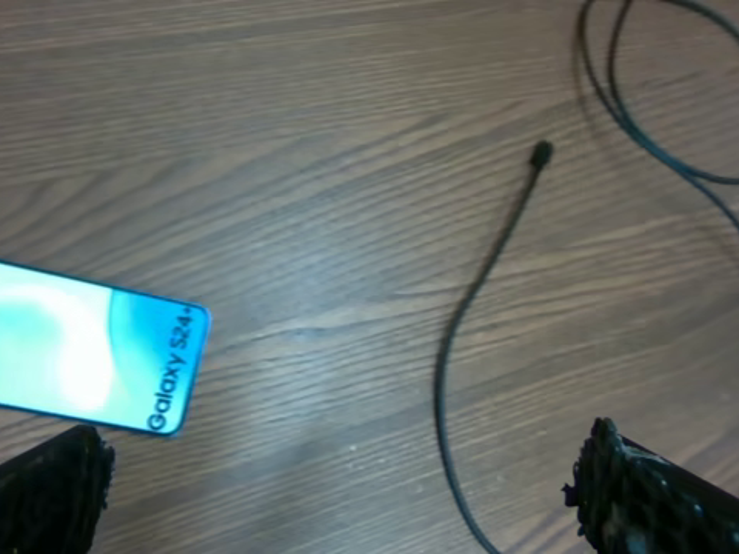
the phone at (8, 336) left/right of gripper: Left.
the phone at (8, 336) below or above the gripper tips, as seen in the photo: Above.
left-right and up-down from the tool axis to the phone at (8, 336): Left 7 in / down 3 in.
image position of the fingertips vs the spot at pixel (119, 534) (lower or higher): Higher.
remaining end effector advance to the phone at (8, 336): 6 in.
